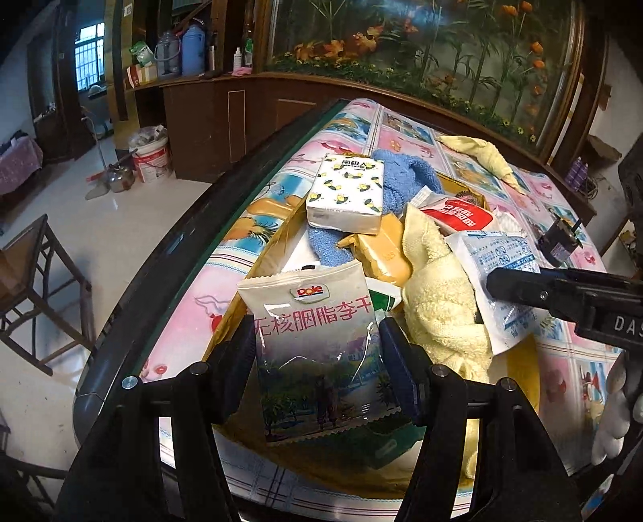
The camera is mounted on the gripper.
Prompt: How wide do my fingers need to spread to hold the tissue pack at (347,192)?
Response: 5.4 cm

Prompt: Which one is closer to the lens, the bucket at (153,159) or the Dole snack bag at (321,345), in this image?
Response: The Dole snack bag

Prompt: Next: the packet at (484,263) or the tissue pack at (347,192), which is closer to the camera?
Response: The packet

Prompt: The yellow towel at (438,296) or the yellow tray at (265,257), which one's closer?
Response: The yellow towel

Prompt: The Dole snack bag at (321,345) from the packet at (484,263), distance?
Response: 11.1 cm

